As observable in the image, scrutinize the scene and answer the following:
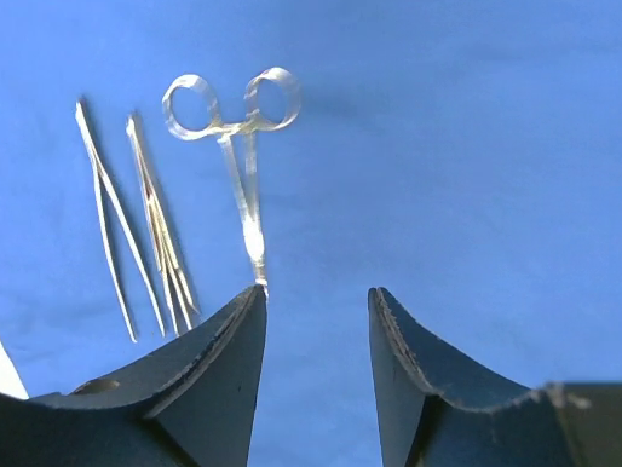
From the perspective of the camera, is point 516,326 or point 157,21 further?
point 516,326

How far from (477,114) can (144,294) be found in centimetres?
21.0

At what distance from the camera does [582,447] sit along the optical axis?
0.096ft

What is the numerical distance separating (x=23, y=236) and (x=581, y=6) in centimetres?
31.3

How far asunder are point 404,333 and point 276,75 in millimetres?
173

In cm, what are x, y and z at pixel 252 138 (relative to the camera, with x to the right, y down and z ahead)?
(-3.0, -4.9, 24.8)

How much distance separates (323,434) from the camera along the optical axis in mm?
325

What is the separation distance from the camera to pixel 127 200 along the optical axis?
0.840 ft

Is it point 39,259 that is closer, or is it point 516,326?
point 39,259

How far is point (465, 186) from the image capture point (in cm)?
26.5

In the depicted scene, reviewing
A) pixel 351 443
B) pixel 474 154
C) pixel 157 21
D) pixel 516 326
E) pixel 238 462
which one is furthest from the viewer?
pixel 351 443

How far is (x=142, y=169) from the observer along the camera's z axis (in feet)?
0.818

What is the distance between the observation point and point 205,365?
85 mm

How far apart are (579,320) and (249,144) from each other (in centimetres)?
23.9

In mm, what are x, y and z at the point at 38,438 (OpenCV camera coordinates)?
(-24, 18, 42)

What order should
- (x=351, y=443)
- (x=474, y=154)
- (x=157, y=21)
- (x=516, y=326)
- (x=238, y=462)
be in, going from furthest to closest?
(x=351, y=443)
(x=516, y=326)
(x=474, y=154)
(x=157, y=21)
(x=238, y=462)

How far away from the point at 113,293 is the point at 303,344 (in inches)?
4.52

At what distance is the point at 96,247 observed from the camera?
264mm

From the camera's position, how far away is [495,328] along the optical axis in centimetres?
30.1

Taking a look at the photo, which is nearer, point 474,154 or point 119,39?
point 119,39

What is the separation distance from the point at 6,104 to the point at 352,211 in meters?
0.179

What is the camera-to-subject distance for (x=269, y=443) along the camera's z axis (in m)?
0.325

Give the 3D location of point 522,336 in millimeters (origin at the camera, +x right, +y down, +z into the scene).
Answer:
(139, 68, 305)
